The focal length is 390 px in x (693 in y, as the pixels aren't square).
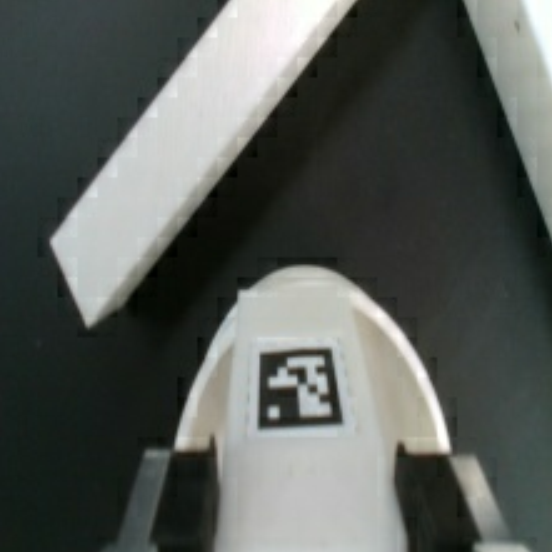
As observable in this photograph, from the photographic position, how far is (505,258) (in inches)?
6.33

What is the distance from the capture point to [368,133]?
0.520ft

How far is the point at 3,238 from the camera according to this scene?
16.2 cm

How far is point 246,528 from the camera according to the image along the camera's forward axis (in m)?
0.076

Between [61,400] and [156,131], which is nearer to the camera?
[156,131]

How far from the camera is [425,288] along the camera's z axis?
0.162 meters

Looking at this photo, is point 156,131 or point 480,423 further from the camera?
point 480,423

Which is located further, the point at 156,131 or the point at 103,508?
the point at 103,508

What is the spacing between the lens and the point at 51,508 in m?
0.169

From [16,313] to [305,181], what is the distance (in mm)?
123

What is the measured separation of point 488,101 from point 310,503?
12.9 centimetres

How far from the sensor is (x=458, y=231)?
16.0cm

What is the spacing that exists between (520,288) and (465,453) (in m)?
0.044

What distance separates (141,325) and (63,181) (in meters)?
0.045

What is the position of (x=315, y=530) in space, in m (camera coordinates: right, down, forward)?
(0.008, 0.027, 0.075)

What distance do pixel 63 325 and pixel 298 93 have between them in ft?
0.361

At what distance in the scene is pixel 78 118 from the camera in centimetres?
15.9

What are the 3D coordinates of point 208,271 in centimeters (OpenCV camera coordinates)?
(-2.8, -0.1, 16.3)

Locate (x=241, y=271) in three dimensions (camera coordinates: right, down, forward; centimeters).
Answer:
(-1.4, -0.1, 16.2)

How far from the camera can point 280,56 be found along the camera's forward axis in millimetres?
127

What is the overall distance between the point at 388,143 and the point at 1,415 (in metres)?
0.173
